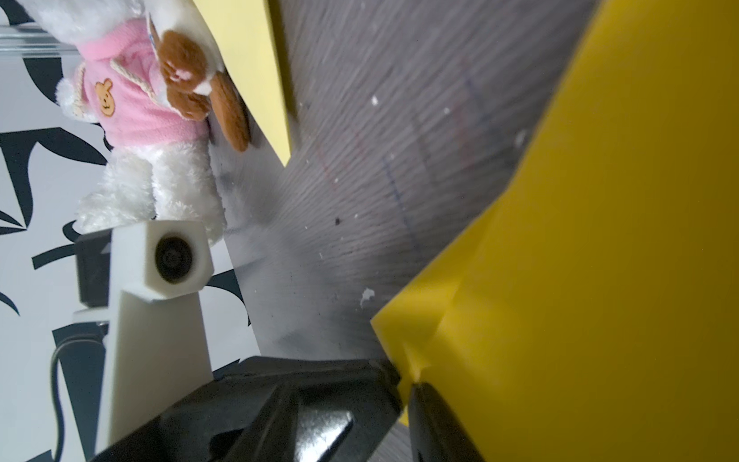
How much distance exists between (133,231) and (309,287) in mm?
94

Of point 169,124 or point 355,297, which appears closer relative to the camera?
point 355,297

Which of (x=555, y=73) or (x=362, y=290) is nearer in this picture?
(x=555, y=73)

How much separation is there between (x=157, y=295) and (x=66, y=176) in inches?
25.29

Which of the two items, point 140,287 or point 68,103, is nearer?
point 140,287

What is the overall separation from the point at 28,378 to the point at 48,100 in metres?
0.459

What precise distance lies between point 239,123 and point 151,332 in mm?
122

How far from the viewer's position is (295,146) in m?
0.137

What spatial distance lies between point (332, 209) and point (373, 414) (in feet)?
0.228

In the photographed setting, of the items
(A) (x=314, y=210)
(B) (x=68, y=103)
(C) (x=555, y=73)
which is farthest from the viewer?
(B) (x=68, y=103)

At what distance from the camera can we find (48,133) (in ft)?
1.725

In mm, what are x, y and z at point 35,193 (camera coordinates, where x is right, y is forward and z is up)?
(-589, 505, 62)

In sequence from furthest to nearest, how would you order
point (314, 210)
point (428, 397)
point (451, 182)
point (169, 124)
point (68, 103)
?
point (68, 103)
point (169, 124)
point (314, 210)
point (428, 397)
point (451, 182)

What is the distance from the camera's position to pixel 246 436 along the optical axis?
72 mm

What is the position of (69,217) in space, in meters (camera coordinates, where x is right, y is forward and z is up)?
(-0.544, 0.523, 0.023)

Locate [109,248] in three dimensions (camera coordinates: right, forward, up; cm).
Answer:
(-10.1, 11.3, -0.6)

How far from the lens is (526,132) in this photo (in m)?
0.049

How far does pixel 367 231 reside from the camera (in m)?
0.102

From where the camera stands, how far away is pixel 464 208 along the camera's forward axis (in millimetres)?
64

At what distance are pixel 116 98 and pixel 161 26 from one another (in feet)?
0.609

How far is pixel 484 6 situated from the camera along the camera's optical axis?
1.92 inches

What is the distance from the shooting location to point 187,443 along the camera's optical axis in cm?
9.7

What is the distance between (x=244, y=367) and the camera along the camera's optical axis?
0.122m
